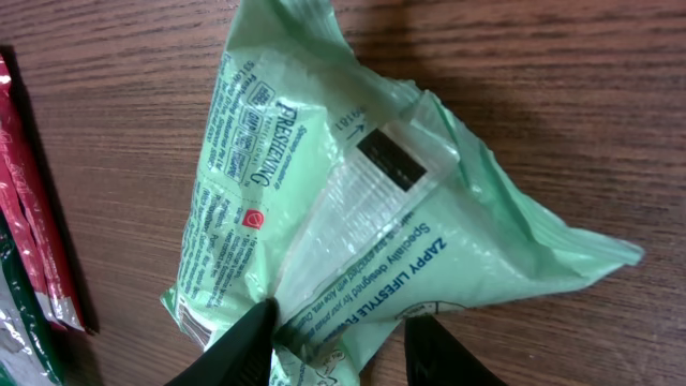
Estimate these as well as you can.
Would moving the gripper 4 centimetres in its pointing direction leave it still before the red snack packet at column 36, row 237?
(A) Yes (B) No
(A) Yes
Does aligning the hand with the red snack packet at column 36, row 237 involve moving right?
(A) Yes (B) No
(B) No
